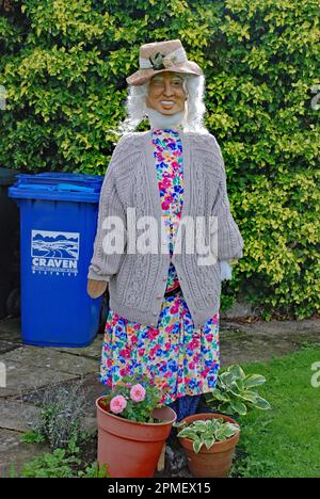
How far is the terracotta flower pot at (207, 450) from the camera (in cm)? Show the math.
Opposite edges: (208, 413), (208, 477)
Real span ≈ 28.7 cm
Span in pixels = 477 − 413 = 64 px
Focal length ≈ 760 px
Depth = focal length × real span / span in pixels = 760 × 28.7 / 64 = 340.8 cm
